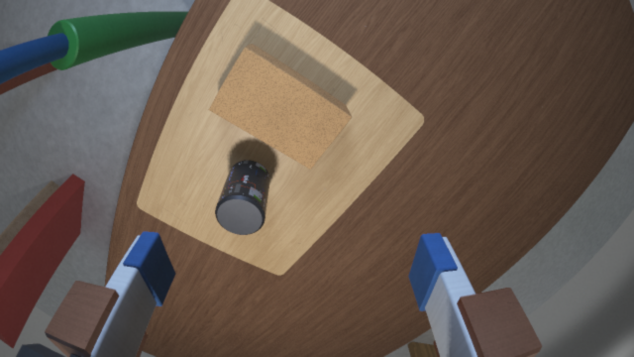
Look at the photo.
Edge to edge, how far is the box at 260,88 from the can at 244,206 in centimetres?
6.1
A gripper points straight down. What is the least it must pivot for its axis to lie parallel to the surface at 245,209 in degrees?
90
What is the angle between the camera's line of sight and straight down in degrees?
32
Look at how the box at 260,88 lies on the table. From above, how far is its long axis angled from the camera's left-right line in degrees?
36
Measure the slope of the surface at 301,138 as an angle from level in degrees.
0
